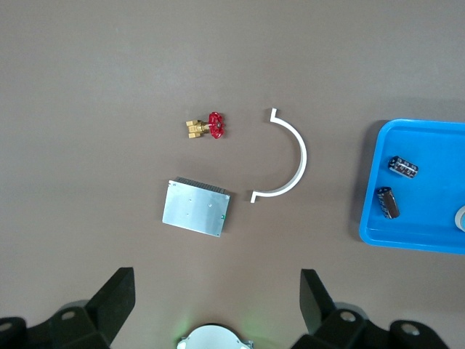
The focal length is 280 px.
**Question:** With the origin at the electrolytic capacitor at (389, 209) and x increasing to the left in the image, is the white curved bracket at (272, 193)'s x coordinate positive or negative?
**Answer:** Positive.

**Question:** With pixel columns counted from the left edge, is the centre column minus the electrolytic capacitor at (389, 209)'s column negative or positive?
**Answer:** Negative.

